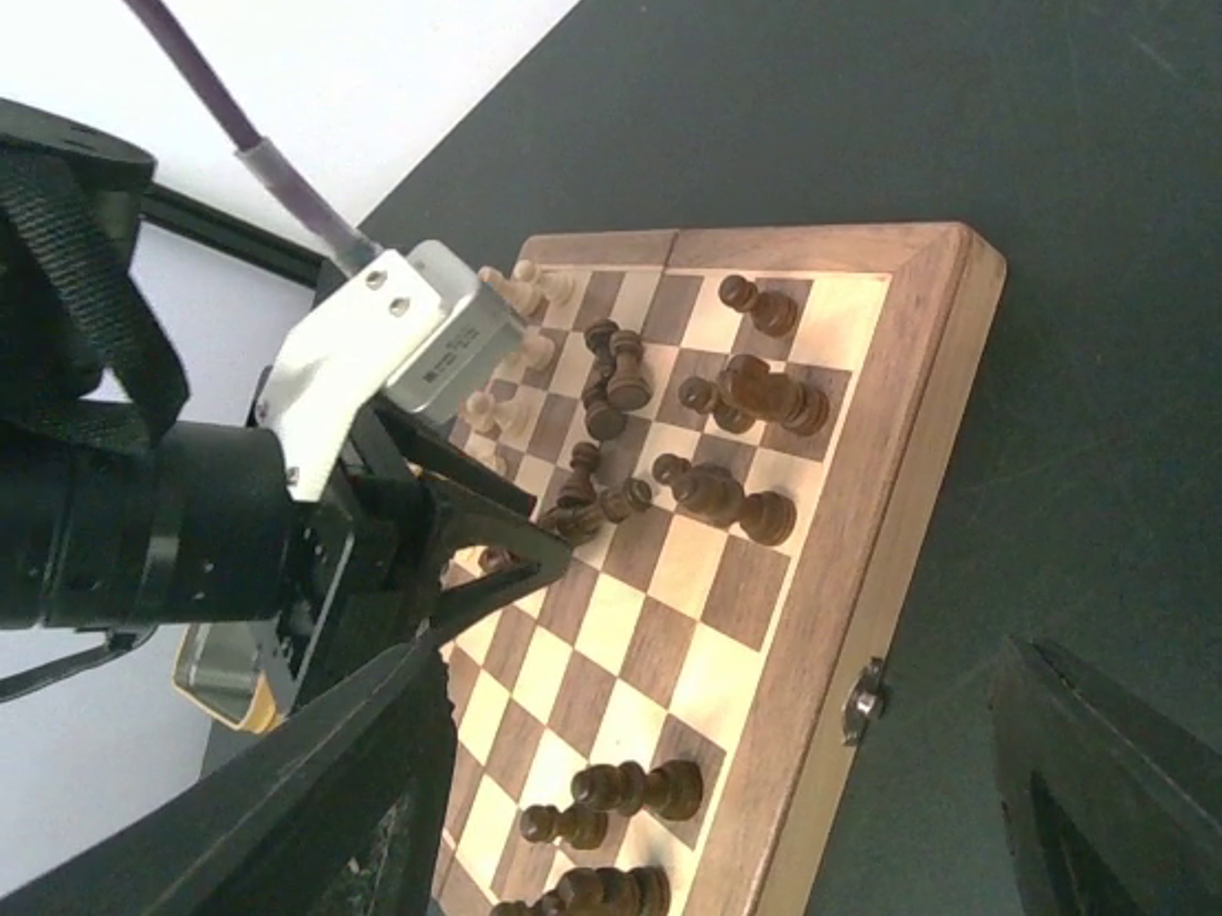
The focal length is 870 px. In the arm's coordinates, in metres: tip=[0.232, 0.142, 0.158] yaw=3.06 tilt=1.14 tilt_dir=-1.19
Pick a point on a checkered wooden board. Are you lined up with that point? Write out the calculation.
Checkered wooden board: pixel (633, 661)
Spot straight below the gripper: (1197, 774)
Error right in the picture ~ -0.166 m
Error up in the picture ~ 0.045 m
Picture right, in the arm's axes = (cos(yaw), sin(yaw)) = (cos(3.06), sin(3.06)) = (-0.997, 0.082)
Picture up, in the arm's axes = (-sin(yaw), cos(yaw)) = (-0.082, -0.997)
Move = error right * picture right + error up * picture up = -0.166 * (-0.997, 0.082) + 0.045 * (-0.082, -0.997) = (0.162, -0.058) m
Target = tip + move = (0.232, 0.142) + (0.162, -0.058) = (0.394, 0.084) m
Distance to move = sqrt(0.162**2 + (-0.058)**2) = 0.172 m
Lined up (within 0.02 m)? 0.172 >= 0.02, so no
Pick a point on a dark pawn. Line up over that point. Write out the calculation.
Dark pawn: pixel (771, 311)
Spot straight below the gripper: (1197, 774)
Error right in the picture ~ -0.087 m
Error up in the picture ~ 0.148 m
Picture right, in the arm's axes = (cos(yaw), sin(yaw)) = (cos(3.06), sin(3.06)) = (-0.997, 0.082)
Picture up, in the arm's axes = (-sin(yaw), cos(yaw)) = (-0.082, -0.997)
Move = error right * picture right + error up * picture up = -0.087 * (-0.997, 0.082) + 0.148 * (-0.082, -0.997) = (0.075, -0.155) m
Target = tip + move = (0.232, 0.142) + (0.075, -0.155) = (0.307, -0.013) m
Distance to move = sqrt(0.075**2 + (-0.155)**2) = 0.172 m
Lined up already (within 0.02 m)? 0.172 >= 0.02, so no
